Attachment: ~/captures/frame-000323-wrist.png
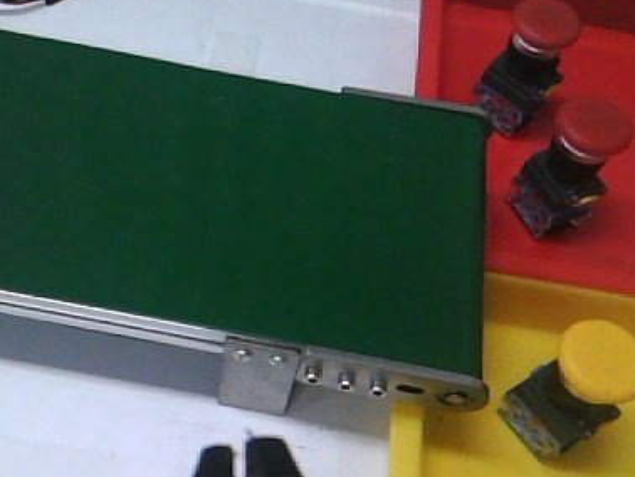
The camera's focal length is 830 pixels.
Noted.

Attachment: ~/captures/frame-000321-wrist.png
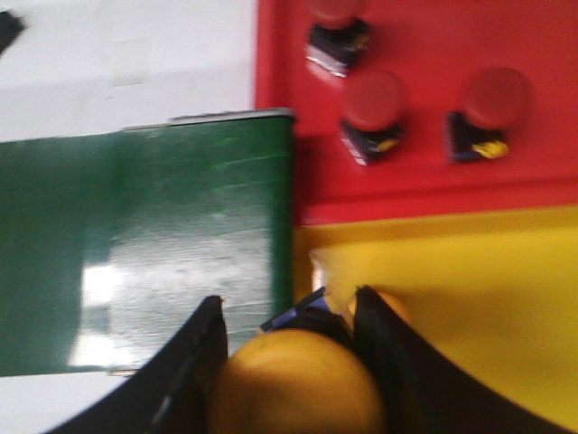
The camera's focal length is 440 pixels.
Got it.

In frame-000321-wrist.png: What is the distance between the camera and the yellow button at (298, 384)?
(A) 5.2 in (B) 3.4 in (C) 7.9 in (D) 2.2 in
(B) 3.4 in
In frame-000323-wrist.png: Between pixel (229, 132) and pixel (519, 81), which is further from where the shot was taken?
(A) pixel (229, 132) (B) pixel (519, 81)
(B) pixel (519, 81)
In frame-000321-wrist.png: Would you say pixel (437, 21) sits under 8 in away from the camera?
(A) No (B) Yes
(A) No
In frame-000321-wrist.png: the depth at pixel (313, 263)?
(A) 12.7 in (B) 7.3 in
(A) 12.7 in
